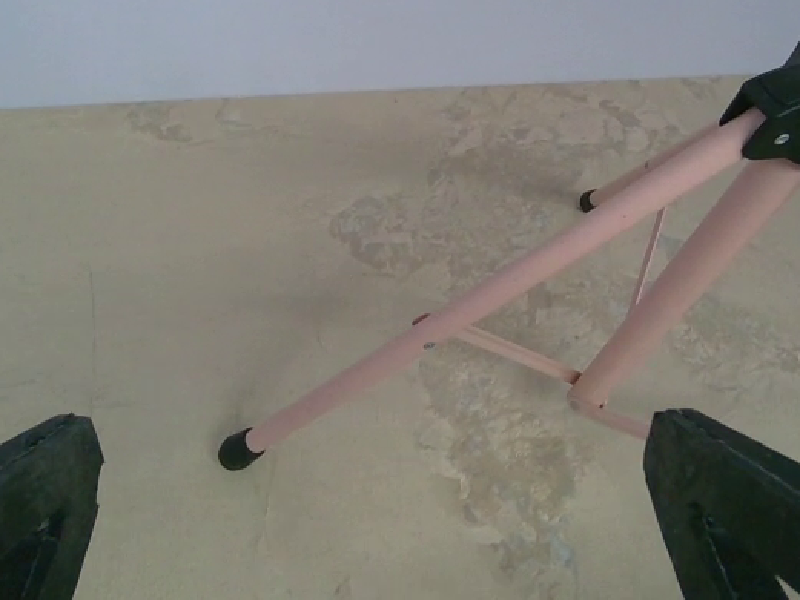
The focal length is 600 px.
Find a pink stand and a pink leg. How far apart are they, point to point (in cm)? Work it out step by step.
Pink stand: at (644, 192), depth ~ 21.3 cm
Pink leg: at (766, 184), depth ~ 21.5 cm
Offset in the image plane ~ 4.6 cm
Depth offset = 21.5 - 21.3 = 0.2 cm
Straight-line distance = sqrt(offset in the image plane**2 + depth offset**2) = sqrt(4.6**2 + 0.2**2) = 4.6 cm
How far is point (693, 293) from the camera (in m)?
0.264
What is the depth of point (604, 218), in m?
0.220
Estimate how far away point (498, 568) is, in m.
0.328
